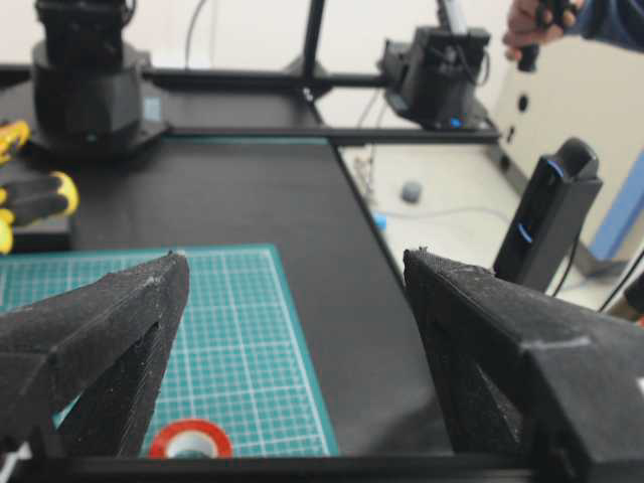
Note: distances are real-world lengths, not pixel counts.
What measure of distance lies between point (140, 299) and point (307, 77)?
899 mm

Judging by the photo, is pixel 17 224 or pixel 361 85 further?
pixel 361 85

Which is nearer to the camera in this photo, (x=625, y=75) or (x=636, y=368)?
(x=636, y=368)

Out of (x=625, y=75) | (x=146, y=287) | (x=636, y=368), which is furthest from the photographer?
(x=625, y=75)

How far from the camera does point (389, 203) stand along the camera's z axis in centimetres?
221.4

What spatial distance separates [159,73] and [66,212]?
549mm

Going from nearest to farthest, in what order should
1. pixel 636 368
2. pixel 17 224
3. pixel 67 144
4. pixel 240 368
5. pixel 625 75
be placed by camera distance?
1. pixel 636 368
2. pixel 17 224
3. pixel 240 368
4. pixel 67 144
5. pixel 625 75

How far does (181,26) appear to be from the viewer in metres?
1.993

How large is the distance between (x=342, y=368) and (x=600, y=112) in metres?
1.820

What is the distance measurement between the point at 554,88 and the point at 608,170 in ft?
1.293

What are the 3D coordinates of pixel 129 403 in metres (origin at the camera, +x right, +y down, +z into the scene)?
(-0.036, 0.033, 0.129)

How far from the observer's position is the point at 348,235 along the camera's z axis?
2.365 feet

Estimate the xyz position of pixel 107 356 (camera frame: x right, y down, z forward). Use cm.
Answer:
(-3.5, 2.1, 11.0)

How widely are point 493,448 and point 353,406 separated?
42.9 centimetres

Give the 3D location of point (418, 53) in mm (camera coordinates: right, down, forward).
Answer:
(157, -266, 925)

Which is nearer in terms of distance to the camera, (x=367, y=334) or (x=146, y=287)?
(x=146, y=287)

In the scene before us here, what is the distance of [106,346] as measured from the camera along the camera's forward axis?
0.360 feet

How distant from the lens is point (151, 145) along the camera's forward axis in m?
0.793

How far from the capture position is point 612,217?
6.716 feet

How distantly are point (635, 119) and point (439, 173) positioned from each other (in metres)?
0.711

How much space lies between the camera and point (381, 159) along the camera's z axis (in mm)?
2429

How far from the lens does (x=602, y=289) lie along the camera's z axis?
2.112m

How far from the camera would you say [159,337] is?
14.2cm
